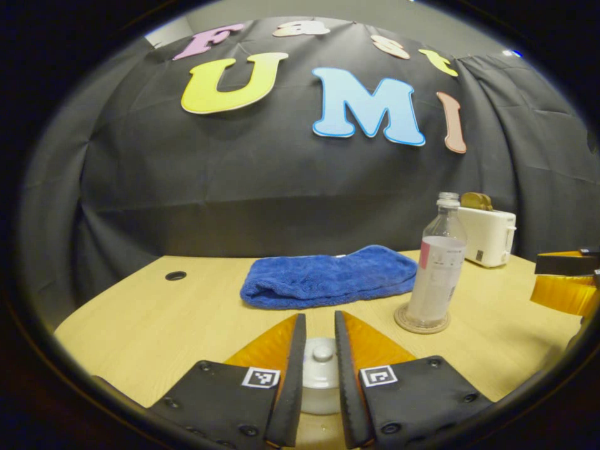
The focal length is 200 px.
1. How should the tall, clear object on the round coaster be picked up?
Grip its sides gently, keeping it upright
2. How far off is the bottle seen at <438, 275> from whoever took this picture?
0.191 m.
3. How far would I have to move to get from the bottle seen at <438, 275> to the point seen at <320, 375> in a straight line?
0.200 m.
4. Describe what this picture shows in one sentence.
A gripper with orange and black fingers reaches over a light wooden table holding a folded blue towel, a clear bottle and a white toaster, with colourful letters on a black curtain behind.
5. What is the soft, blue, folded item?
A towel
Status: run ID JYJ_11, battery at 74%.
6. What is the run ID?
JYJ_11
